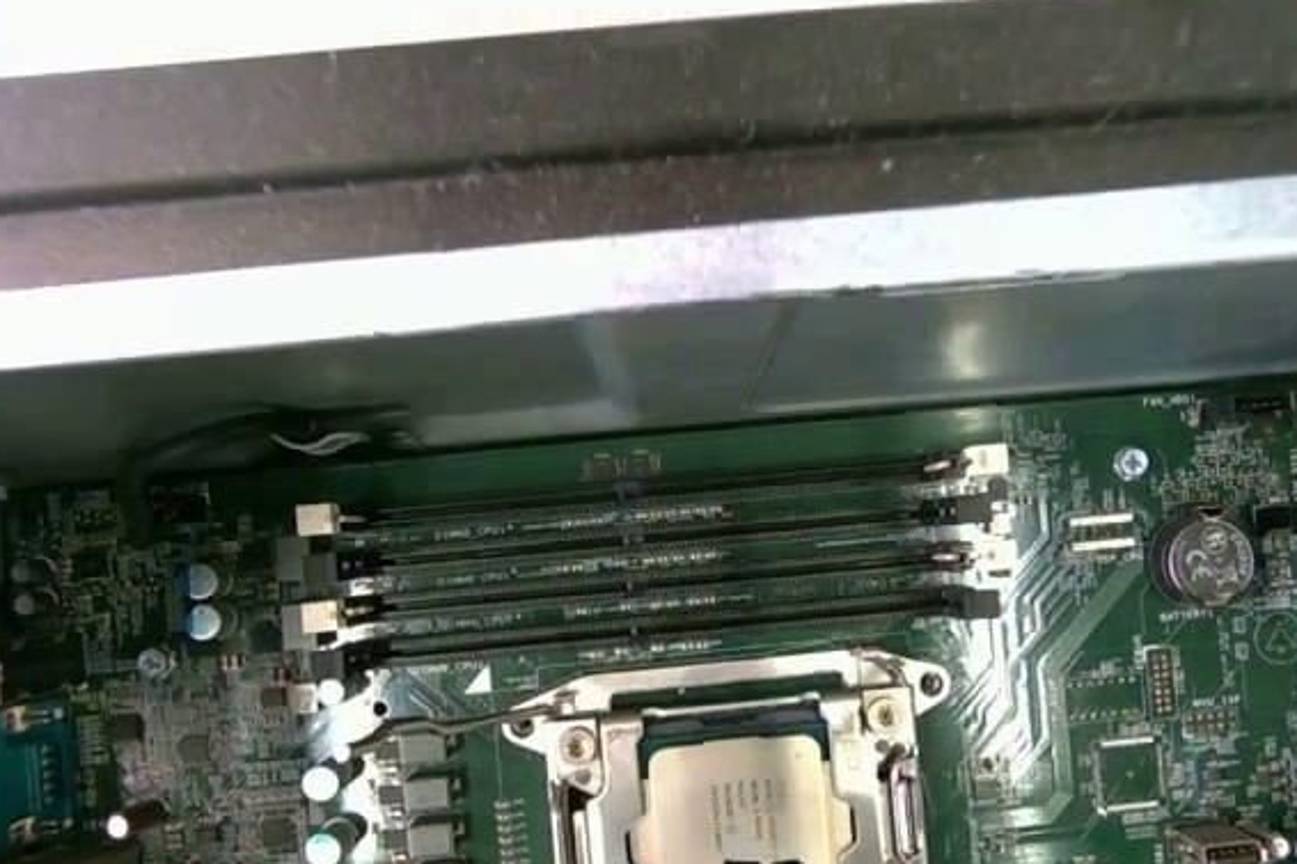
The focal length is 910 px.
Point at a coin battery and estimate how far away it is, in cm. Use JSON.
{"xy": [1208, 553], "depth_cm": 20.6}
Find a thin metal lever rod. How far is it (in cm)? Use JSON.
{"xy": [441, 720], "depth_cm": 20.6}
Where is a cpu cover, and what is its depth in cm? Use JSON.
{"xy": [585, 828], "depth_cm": 20.0}
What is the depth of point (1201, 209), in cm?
6.1
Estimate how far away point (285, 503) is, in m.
0.206
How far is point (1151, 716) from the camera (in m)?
0.211
